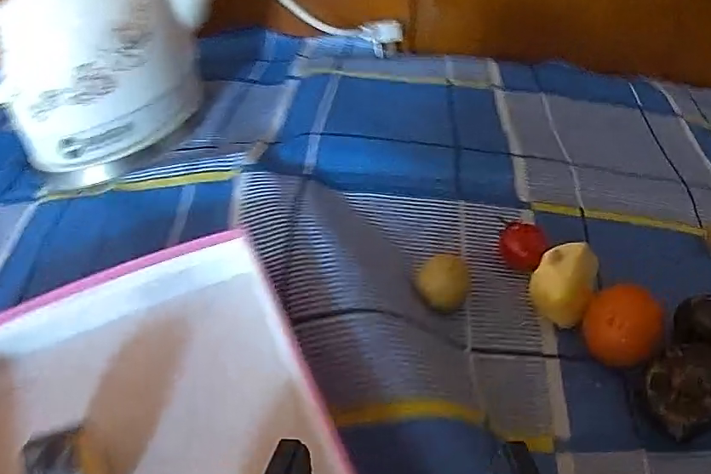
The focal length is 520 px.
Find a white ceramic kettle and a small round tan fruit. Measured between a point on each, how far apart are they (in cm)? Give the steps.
White ceramic kettle: pixel (94, 31), depth ≈ 24.7 cm
Small round tan fruit: pixel (444, 277), depth ≈ 24.5 cm
Gap across the image ≈ 26.1 cm
Depth gap = 24.7 - 24.5 = 0.2 cm
Distance = √(gap across the image² + depth gap²) = √(26.1² + 0.2²) = 26.1 cm
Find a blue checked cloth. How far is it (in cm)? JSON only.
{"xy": [358, 166], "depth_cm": 31.8}
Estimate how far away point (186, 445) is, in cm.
20.3
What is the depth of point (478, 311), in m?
0.260
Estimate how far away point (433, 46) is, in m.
0.460
